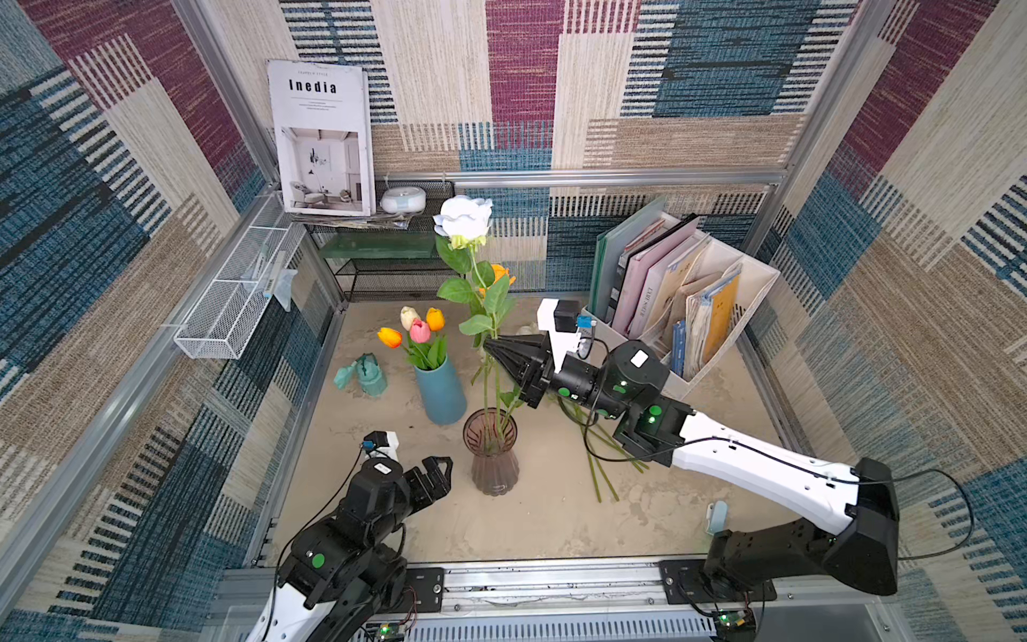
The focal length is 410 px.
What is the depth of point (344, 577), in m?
0.494
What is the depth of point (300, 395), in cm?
106.2
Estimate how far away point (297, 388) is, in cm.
104.0
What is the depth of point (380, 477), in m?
0.546
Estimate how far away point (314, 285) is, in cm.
114.5
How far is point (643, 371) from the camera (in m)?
0.468
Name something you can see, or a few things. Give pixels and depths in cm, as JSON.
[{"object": "orange red tulip", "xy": [392, 338], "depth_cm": 74.3}, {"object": "blue cylindrical vase", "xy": [439, 383], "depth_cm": 81.3}, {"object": "green folder", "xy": [600, 291], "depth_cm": 101.0}, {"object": "teal small watering can", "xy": [365, 373], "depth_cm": 95.5}, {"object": "pink book", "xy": [631, 292], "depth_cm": 93.4}]
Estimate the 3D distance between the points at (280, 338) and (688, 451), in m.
0.926
